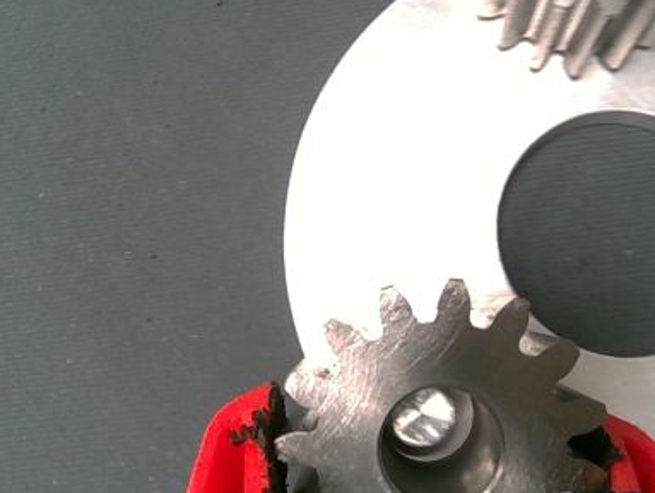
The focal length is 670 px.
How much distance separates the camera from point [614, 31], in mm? 123 millimetres
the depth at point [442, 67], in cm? 13.8 centimetres
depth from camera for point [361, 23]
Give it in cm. 14.8 centimetres
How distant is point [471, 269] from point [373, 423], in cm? 6.1 centimetres
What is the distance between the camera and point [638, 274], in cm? 13.3 centimetres
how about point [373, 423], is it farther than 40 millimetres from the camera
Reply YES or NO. YES
